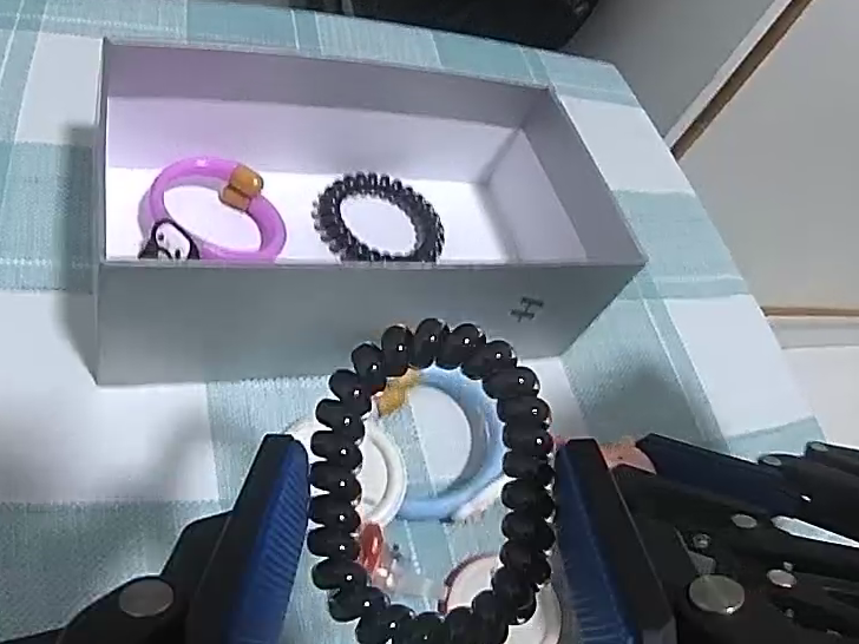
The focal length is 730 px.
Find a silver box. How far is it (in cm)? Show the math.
Position in the image: (379, 109)
Opposite edges: (96, 212), (621, 212)
Size in the image = 621 - 96 = 525 px
Actual size ~ 19.4 cm
Distance from the camera = focal length * actual size / size in the image = 730 * 19.4 / 525 = 27.0 cm
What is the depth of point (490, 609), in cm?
10.7
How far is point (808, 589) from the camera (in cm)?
14.6
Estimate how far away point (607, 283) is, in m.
0.250
